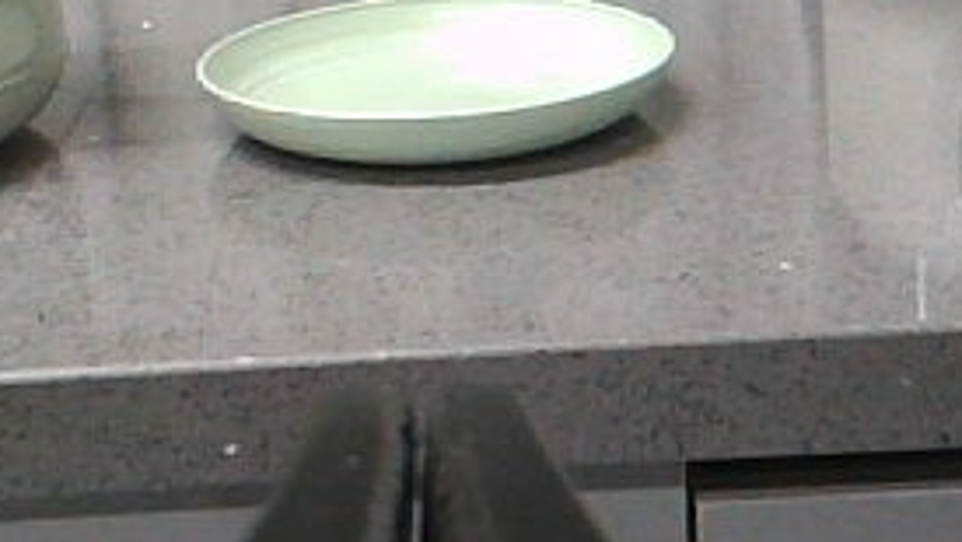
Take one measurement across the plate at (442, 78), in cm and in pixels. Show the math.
Actual size ≈ 18.7 cm
Edges: (201, 78), (659, 78)
Size in pixels = 659 − 201 = 458 px
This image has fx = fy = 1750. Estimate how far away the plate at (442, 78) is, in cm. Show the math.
Depth = focal length × actual size ÷ size in pixels = 1750 × 18.7 ÷ 458 = 71.5 cm
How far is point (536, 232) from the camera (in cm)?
58.6
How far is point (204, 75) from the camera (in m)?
0.70
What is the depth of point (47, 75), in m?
0.69
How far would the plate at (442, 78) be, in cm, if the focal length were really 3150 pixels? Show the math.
Depth = focal length × actual size ÷ size in pixels = 3150 × 18.7 ÷ 458 = 128.6 cm
